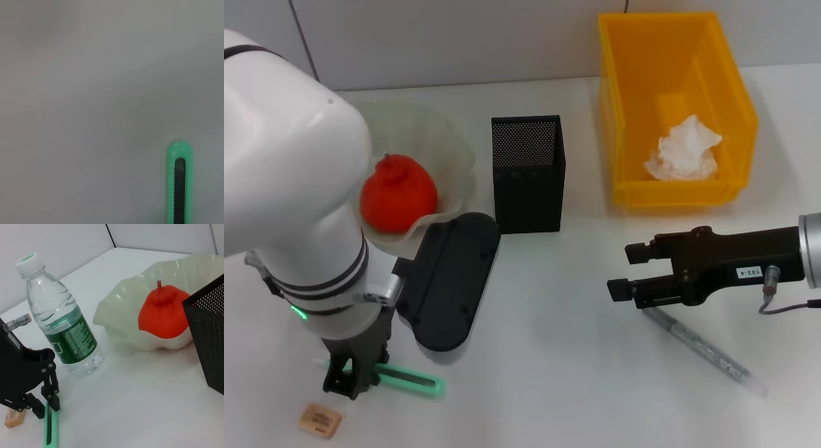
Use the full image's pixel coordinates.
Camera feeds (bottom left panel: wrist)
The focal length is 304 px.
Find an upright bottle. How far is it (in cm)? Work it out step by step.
Position in the image: (59, 327)
Endpoints: (24, 257), (91, 372)
Apparent span = √((91 - 24)² + (372 - 257)²) = 133 px
Actual span ≈ 17.9 cm
Depth = focal length × actual span / apparent span = 304 × 17.9 / 133 = 40.9 cm
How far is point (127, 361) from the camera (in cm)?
42.8
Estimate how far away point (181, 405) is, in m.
0.33
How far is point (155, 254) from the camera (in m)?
0.73
